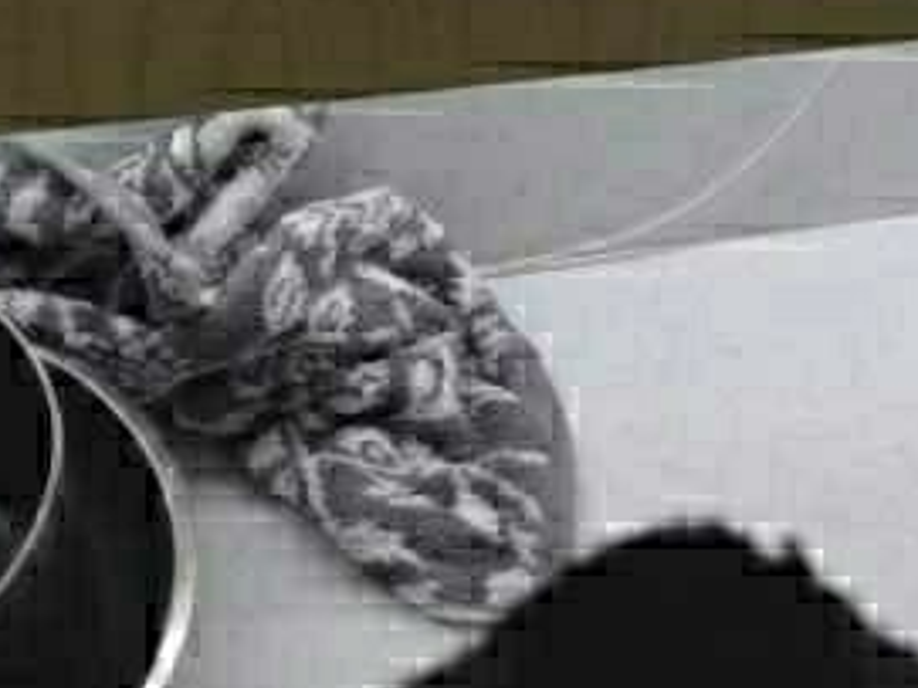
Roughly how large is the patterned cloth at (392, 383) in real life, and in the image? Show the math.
Physical size: about 20.1 cm
Endpoints: (80, 166), (567, 505)
Apparent size = sqrt((567 - 80)^2 + (505 - 166)^2) = 593 px
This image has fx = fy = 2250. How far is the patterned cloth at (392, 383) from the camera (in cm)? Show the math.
Depth = focal length * physical size / apparent size = 2250 * 20.1 / 593 = 76.3 cm
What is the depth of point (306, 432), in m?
0.766
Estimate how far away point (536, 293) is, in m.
0.860
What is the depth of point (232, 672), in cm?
73.4
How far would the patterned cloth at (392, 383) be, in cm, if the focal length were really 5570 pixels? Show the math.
Depth = focal length * physical size / apparent size = 5570 * 20.1 / 593 = 188.8 cm
